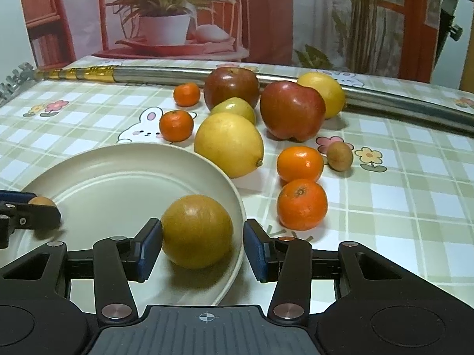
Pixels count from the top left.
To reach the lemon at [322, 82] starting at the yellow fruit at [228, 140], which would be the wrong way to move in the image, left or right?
left

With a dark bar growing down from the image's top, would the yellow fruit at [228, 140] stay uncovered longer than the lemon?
yes

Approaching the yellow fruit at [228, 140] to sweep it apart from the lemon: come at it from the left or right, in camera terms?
right

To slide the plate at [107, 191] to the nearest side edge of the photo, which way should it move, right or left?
left

